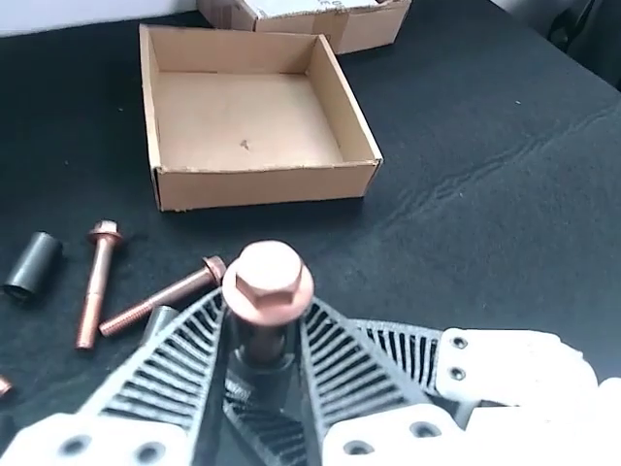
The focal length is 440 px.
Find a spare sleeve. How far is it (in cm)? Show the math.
Position in the image: (34, 263)
Endpoints: (19, 258), (45, 274)
Span in the image = √((45 - 19)² + (274 - 258)²) = 31 px
Real span ≈ 1.6 cm
Distance = focal length × real span / span in the image = 440 × 1.6 / 31 = 22.7 cm
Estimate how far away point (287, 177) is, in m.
0.29
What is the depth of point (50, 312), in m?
0.23
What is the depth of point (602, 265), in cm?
34.8
